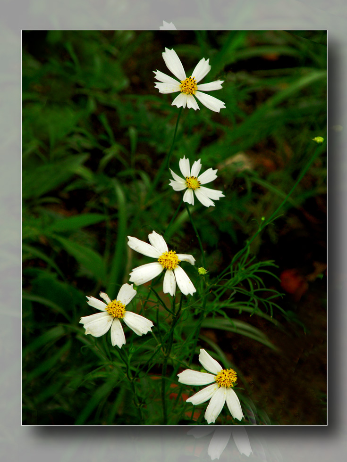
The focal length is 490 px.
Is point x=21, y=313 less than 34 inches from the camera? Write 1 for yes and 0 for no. 1
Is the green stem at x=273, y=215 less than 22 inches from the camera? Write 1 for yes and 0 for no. 1
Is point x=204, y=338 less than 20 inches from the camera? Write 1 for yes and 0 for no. 1
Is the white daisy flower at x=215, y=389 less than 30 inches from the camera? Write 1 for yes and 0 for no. 1
